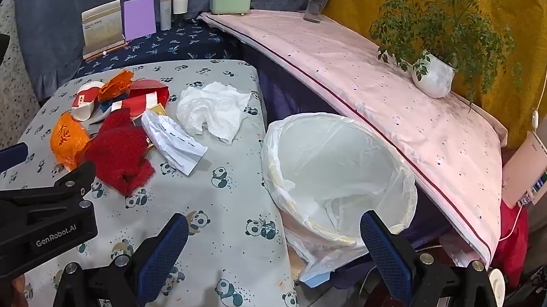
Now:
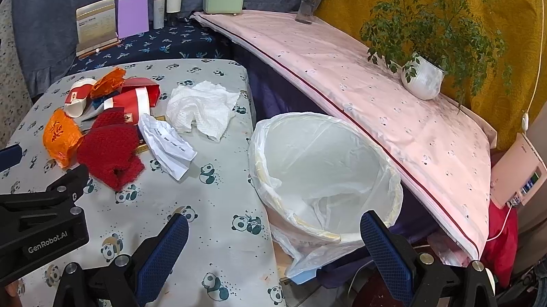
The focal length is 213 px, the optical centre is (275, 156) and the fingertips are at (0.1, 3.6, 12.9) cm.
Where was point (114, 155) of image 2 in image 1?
[123, 160]
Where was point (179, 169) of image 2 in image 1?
[188, 164]
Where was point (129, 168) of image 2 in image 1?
[139, 173]
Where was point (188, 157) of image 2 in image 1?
[198, 152]
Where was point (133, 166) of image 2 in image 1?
[143, 170]
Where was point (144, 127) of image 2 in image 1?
[149, 122]
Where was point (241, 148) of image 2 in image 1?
[253, 150]
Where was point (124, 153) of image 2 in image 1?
[132, 158]
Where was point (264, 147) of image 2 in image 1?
[277, 149]
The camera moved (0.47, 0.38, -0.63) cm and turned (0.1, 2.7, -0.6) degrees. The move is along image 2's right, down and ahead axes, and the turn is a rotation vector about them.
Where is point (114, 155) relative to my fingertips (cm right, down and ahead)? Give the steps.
Same point in image 1: (123, 160)
Lens distortion: too large to triangulate
Depth by eye ~ 23.7 cm
Right of the camera ~ -22.6 cm
Down from the camera ~ -0.1 cm
From the fingertips = (right, down, depth) - fingertips = (-22.6, -0.1, 23.7) - (0.1, 3.6, 12.9) = (-22.7, -3.7, 10.8) cm
Between the fingers? no
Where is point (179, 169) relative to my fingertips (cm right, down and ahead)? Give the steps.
Same point in image 1: (188, 164)
Lens distortion: small
Without the rotation = (188, 164) rotated by (-0.1, -2.7, 0.6) degrees = (176, 164)
Disparity in y = 164 - 169 = -5 px, too small to triangulate
Depth by eye ~ 25.4 cm
Right of the camera ~ -12.4 cm
Down from the camera ~ 1.8 cm
From the fingertips = (right, down, depth) - fingertips = (-12.4, 1.8, 25.4) - (0.1, 3.6, 12.9) = (-12.5, -1.8, 12.5) cm
Between the fingers? no
